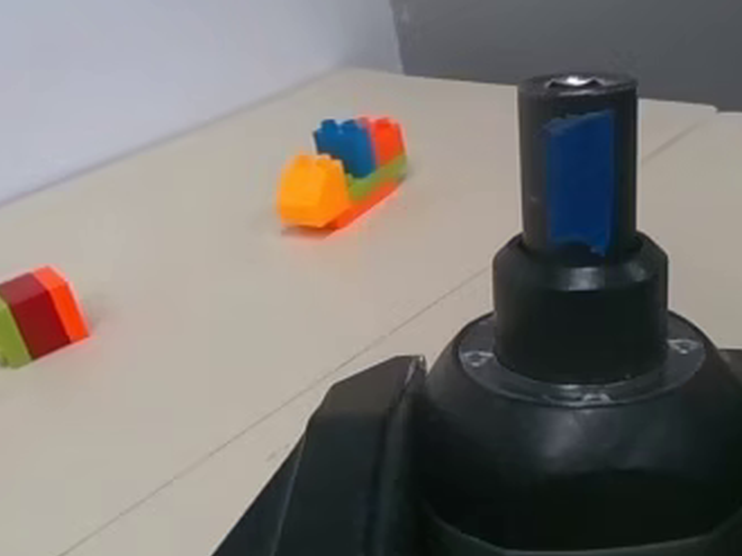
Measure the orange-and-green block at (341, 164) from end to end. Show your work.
Physical size: about 6.2 cm
Edge pixels: (341, 122), (341, 226)
Size in the image = 226 - 122 = 104 px
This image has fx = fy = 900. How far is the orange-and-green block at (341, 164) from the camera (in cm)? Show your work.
Distance from the camera = focal length * physical size / size in the image = 900 * 6.2 / 104 = 53.7 cm
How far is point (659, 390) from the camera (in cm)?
7.8
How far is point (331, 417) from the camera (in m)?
0.08
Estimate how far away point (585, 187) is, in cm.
7.6
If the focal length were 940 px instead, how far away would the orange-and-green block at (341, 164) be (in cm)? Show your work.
Distance from the camera = focal length * physical size / size in the image = 940 * 6.2 / 104 = 56.0 cm
